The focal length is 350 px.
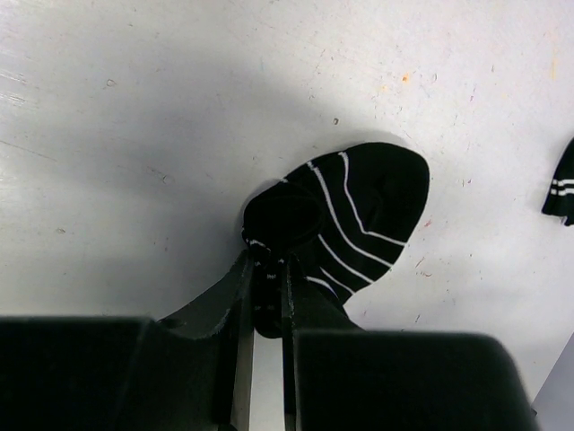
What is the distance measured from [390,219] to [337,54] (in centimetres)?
8.4

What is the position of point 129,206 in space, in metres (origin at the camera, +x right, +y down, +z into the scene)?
(-0.053, -0.004, 0.119)

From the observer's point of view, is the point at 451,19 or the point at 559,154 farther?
the point at 559,154

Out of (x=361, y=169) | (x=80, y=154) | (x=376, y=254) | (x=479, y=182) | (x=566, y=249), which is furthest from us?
(x=566, y=249)

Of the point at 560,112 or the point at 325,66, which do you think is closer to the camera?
the point at 325,66

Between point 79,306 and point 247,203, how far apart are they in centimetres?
7.1

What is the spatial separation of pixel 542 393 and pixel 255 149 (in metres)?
0.70

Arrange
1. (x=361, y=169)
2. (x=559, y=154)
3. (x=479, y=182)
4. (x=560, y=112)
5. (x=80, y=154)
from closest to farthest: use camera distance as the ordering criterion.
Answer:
(x=80, y=154) < (x=361, y=169) < (x=479, y=182) < (x=560, y=112) < (x=559, y=154)

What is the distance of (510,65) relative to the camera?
202 mm

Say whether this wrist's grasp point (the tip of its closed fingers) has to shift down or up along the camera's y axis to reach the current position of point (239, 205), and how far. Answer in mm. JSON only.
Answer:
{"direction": "up", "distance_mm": 23}

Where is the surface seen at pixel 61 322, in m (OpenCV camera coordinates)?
(-0.022, 0.010, 0.034)

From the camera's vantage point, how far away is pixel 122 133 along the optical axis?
0.11m

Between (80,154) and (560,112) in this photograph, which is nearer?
(80,154)

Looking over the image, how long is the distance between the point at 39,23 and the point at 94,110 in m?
0.02

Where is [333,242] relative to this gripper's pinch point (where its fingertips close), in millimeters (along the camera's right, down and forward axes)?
(29, -6, 19)

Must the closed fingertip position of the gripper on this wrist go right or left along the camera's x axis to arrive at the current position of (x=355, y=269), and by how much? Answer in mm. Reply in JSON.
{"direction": "right", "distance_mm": 42}

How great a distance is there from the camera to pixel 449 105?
0.19m

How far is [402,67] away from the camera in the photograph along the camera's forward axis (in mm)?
160

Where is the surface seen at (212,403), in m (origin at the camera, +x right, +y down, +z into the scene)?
(-0.014, 0.034, 0.065)

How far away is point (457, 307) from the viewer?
0.28 meters

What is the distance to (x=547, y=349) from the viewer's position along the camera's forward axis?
486mm

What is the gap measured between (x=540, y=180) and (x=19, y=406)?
0.34 m

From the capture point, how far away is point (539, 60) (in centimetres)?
21.6

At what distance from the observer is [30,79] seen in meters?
0.09

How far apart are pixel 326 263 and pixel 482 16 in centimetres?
14.7

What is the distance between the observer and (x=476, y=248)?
0.861 ft

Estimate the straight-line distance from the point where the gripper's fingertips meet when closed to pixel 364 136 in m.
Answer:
0.07
